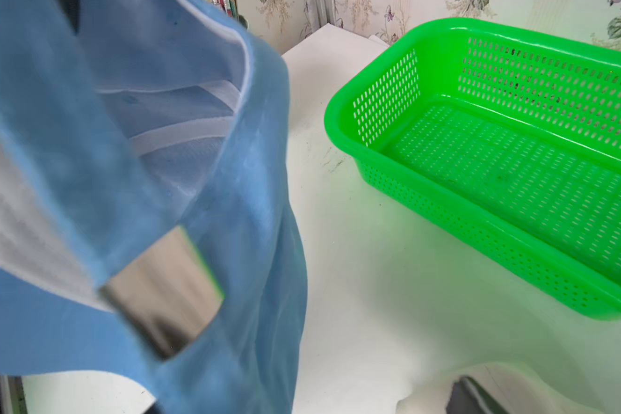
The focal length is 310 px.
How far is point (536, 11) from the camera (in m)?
0.420
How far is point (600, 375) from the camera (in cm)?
26.6
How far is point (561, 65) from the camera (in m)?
0.364
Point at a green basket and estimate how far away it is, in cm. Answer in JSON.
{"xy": [582, 157], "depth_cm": 38.2}
